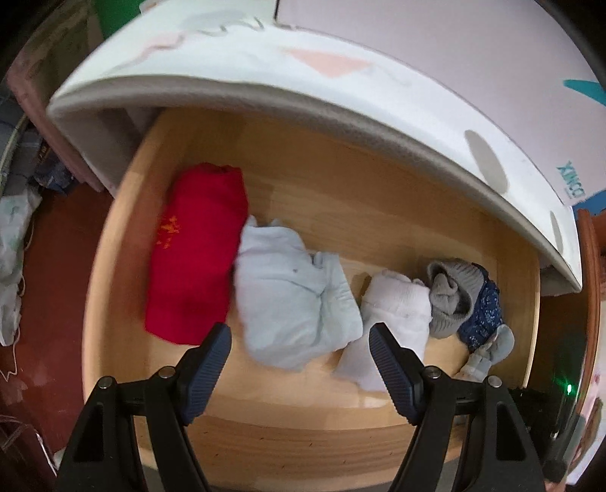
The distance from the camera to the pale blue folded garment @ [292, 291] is 146 mm.
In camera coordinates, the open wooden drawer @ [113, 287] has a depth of 99 mm.
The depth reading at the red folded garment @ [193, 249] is 137 mm.
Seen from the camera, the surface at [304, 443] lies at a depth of 147 mm.
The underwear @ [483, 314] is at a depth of 204 mm.
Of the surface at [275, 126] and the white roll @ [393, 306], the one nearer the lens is the white roll @ [393, 306].
